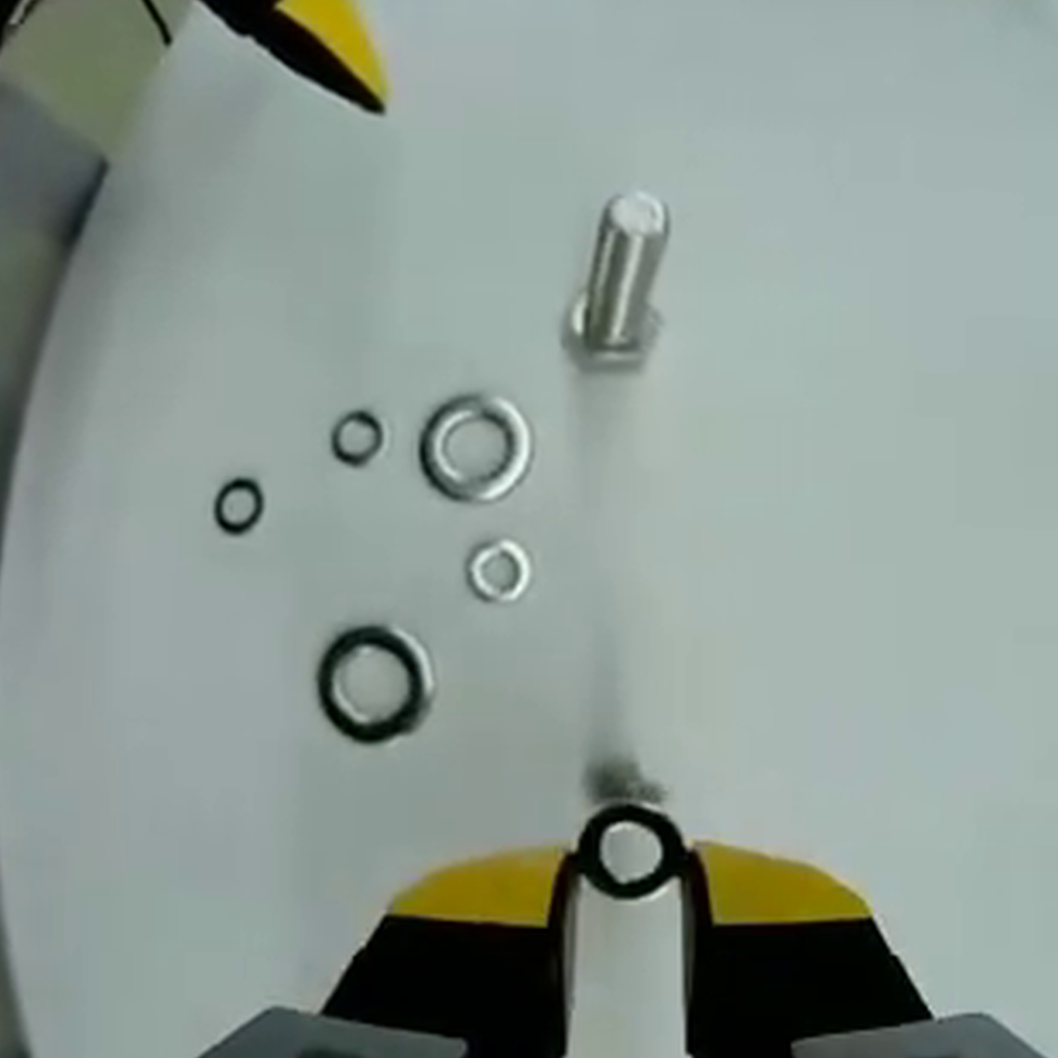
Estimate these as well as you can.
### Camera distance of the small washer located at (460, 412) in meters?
The small washer located at (460, 412) sits about 0.234 m away.

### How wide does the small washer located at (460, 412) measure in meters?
0.035 m wide.

